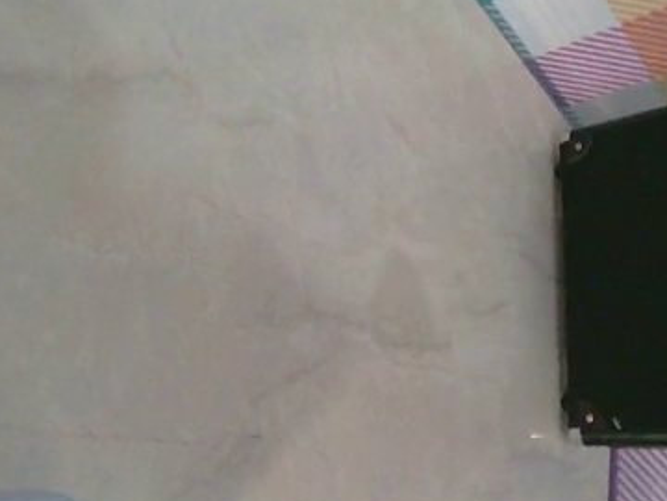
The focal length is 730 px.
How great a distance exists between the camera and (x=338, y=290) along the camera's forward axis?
0.441 m

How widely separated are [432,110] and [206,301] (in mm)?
276

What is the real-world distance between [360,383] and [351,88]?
192 mm

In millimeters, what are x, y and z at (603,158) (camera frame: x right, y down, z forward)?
(251, -85, 683)

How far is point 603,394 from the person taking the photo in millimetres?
627

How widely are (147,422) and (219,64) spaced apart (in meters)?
0.192

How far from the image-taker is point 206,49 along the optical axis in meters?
0.389

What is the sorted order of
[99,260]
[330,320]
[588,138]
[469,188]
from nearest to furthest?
1. [99,260]
2. [330,320]
3. [469,188]
4. [588,138]

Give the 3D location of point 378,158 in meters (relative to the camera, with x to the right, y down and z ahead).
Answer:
(0.031, -0.061, 0.497)

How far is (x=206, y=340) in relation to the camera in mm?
358

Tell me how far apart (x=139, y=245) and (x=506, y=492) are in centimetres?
37.1

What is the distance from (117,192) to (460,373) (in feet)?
0.989

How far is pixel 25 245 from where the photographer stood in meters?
0.295

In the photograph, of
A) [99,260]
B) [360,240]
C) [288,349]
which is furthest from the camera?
[360,240]

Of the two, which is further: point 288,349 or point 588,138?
point 588,138

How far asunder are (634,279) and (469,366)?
0.194 metres

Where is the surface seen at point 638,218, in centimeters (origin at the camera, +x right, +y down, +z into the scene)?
(27.0, -2.8, 64.7)

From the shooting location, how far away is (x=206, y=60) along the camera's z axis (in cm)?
38.8

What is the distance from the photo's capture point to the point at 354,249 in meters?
0.461

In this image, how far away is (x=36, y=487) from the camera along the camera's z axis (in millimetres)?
281

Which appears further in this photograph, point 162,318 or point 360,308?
point 360,308

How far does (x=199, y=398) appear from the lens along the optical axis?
0.348 metres

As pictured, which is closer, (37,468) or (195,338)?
(37,468)
